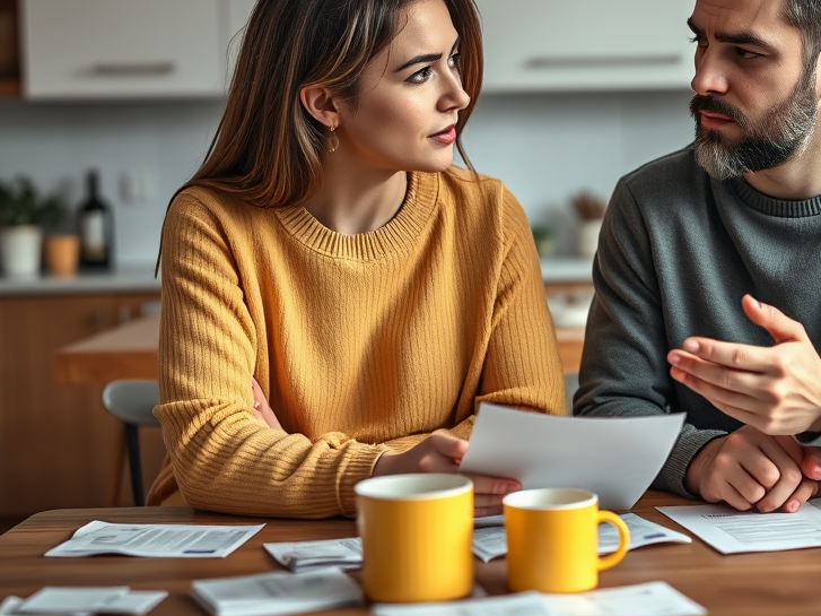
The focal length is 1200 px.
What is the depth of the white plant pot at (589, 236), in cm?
405.9
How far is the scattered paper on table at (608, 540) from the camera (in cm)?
117.6
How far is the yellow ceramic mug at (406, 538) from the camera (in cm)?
99.3
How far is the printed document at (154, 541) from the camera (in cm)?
121.1
